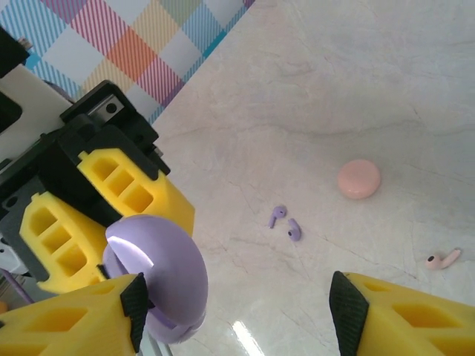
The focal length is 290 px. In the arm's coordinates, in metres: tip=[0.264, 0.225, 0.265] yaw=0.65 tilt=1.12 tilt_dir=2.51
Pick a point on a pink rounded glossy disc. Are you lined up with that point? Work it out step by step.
Pink rounded glossy disc: pixel (360, 176)
Spot straight below the gripper: (376, 342)
Error right in the image ~ 0.029 m, ignoring height (the point only appears left of the landing spot because of the viewpoint)
Error up in the image ~ 0.170 m
Image right, in the arm's axes = (cos(yaw), sin(yaw)) = (cos(0.65), sin(0.65)) = (0.796, 0.605)
Image up, in the arm's axes = (-sin(yaw), cos(yaw)) = (-0.605, 0.796)
Move = error right * image right + error up * image up = 0.029 * (0.796, 0.605) + 0.170 * (-0.605, 0.796) = (-0.080, 0.153) m
New position = tip + move = (0.264, 0.225) + (-0.080, 0.153) = (0.184, 0.378) m
Distance to move = sqrt((-0.080)**2 + 0.153**2) = 0.173 m
Lined up (within 0.02 m)? 0.173 >= 0.02, so no
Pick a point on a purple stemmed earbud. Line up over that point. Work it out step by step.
Purple stemmed earbud: pixel (294, 233)
Spot straight below the gripper: (376, 342)
Error right in the image ~ -0.064 m
Error up in the image ~ 0.123 m
Image right, in the arm's axes = (cos(yaw), sin(yaw)) = (cos(0.65), sin(0.65)) = (0.796, 0.605)
Image up, in the arm's axes = (-sin(yaw), cos(yaw)) = (-0.605, 0.796)
Move = error right * image right + error up * image up = -0.064 * (0.796, 0.605) + 0.123 * (-0.605, 0.796) = (-0.125, 0.059) m
New position = tip + move = (0.264, 0.225) + (-0.125, 0.059) = (0.139, 0.284) m
Distance to move = sqrt((-0.125)**2 + 0.059**2) = 0.138 m
Lined up before the move (within 0.02 m)? 0.138 >= 0.02, so no
